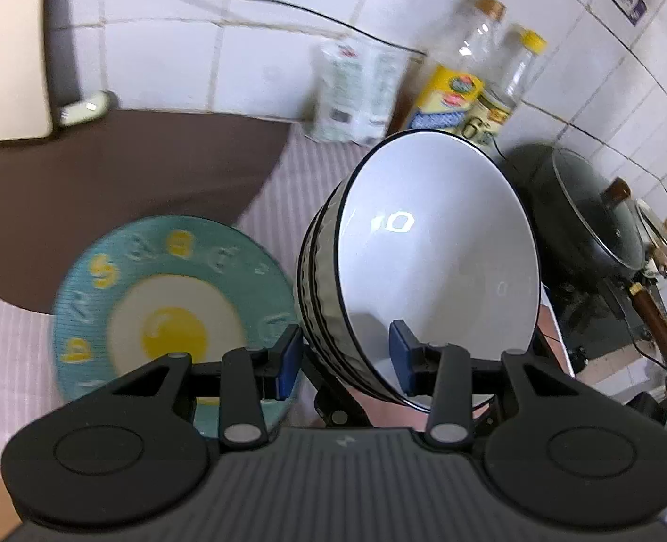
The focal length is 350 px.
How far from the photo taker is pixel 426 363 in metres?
0.103

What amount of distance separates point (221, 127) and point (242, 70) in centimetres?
7.8

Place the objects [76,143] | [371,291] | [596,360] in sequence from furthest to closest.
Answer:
1. [596,360]
2. [76,143]
3. [371,291]

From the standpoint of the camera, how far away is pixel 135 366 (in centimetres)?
22.4

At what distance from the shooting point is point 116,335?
0.751 ft

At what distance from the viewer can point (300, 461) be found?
5.7cm

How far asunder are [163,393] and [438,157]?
0.143 meters

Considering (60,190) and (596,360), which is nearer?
(60,190)

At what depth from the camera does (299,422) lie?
0.860 ft

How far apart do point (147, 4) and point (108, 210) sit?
0.235m

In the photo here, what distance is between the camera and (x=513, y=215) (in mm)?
163

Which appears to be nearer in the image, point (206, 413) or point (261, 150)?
point (206, 413)

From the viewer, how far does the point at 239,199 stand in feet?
1.168

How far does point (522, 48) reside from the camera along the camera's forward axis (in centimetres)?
33.7

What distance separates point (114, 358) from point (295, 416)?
0.484 ft

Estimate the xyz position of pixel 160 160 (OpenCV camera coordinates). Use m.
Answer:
(-0.194, -0.120, 0.347)

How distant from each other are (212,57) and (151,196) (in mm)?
185

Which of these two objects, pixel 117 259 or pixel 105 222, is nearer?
pixel 117 259

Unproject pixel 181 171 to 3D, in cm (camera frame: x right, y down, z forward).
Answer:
(-16.7, -10.6, 34.9)

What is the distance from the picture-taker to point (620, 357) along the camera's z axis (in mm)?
659

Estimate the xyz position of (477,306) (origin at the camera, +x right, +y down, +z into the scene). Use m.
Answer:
(0.075, 0.019, 0.174)

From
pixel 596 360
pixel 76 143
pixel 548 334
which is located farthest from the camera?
pixel 596 360

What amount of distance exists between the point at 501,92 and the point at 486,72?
1.68 inches
